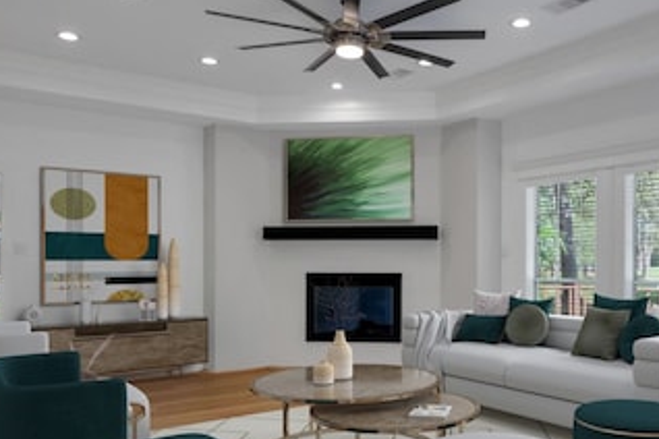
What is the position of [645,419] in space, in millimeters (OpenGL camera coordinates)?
(1347, -853, -2516)

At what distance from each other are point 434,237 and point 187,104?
283 centimetres

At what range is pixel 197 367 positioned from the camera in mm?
7075

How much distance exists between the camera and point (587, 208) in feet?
18.7

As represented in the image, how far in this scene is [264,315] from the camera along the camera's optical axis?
728cm

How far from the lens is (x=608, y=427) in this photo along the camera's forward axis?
2499mm

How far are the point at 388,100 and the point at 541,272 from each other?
2.40 meters

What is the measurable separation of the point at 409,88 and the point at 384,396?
13.1 feet

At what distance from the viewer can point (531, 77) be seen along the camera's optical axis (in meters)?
5.60

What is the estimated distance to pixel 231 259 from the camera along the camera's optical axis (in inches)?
285

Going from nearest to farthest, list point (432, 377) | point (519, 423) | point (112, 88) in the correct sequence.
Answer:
point (432, 377) → point (519, 423) → point (112, 88)

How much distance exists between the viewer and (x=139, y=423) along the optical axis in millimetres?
3469

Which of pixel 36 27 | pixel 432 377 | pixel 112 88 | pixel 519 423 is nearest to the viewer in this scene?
pixel 432 377

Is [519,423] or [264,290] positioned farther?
[264,290]

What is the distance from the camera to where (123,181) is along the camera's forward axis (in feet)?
23.1

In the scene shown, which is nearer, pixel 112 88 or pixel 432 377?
pixel 432 377

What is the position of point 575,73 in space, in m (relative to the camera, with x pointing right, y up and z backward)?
(2.04, 1.21, -5.17)

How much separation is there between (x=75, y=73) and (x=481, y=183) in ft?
12.8

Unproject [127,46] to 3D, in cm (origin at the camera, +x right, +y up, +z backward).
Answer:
(-160, 139, -575)

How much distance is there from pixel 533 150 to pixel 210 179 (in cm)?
348

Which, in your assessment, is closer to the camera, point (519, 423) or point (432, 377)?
point (432, 377)

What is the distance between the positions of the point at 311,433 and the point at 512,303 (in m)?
2.19

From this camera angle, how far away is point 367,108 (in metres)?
6.90
